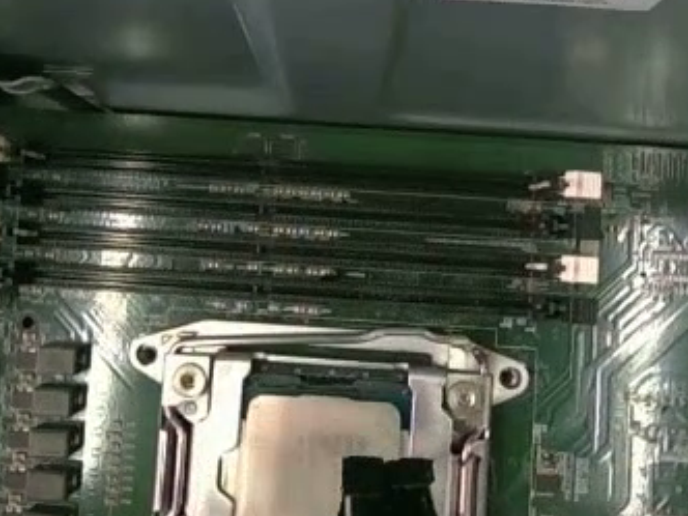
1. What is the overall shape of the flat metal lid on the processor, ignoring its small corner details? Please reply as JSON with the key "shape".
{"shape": "rectangular"}
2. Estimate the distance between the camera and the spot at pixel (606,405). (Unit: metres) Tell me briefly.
Maybe 0.217 meters.
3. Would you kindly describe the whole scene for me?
The photo looks down on a green circuit board inside a computer case, with a grey wall along the top. A row of long, dark memory slots runs across the board, and below it a processor sits in a silver metal frame. The dark tips of a gripper reach in from the bottom edge.
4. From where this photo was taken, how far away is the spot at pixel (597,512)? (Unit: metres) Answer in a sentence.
I'd estimate 0.217 meters.
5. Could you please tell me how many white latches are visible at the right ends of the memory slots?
Two white latches
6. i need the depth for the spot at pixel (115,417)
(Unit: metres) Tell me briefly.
Around 0.215 meters.
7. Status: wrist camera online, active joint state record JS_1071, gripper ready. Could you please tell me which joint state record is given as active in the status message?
JS_1071
